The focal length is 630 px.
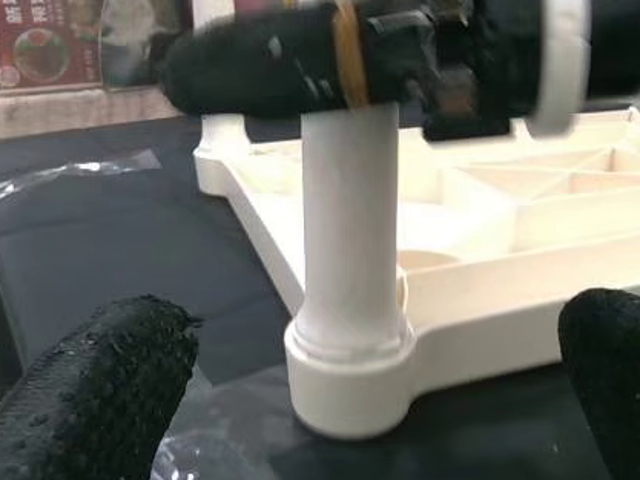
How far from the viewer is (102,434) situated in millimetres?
67

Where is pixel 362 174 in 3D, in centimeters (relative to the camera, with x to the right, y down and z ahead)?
(1.5, -2.3, 21.8)

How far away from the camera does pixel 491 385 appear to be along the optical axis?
27.9cm

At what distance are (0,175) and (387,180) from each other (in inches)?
19.88

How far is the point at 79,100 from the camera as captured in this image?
110.7cm

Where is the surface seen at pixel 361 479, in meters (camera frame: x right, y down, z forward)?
(0.015, 0.089, 0.230)

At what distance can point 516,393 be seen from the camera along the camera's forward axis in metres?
0.273

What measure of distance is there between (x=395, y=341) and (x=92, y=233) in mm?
294

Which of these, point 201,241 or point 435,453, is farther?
point 201,241

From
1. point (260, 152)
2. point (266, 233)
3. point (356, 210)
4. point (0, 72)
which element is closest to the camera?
point (356, 210)

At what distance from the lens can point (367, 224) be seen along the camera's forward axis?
0.750 feet

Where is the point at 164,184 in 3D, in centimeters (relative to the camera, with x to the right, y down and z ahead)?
(-13.7, -4.9, 56.2)

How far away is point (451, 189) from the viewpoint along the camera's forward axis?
18.46 inches

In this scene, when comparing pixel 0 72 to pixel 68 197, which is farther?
pixel 0 72

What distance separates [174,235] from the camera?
1.499 feet

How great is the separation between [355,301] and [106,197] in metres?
0.356

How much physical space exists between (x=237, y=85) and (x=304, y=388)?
12.2 cm

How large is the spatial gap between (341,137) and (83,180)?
1.422 ft

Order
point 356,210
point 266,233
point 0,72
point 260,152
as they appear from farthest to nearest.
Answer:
point 0,72 → point 260,152 → point 266,233 → point 356,210

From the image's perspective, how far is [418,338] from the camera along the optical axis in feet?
0.855

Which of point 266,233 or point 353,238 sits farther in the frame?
point 266,233

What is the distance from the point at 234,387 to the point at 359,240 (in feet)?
0.335

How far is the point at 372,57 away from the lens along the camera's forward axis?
0.186m
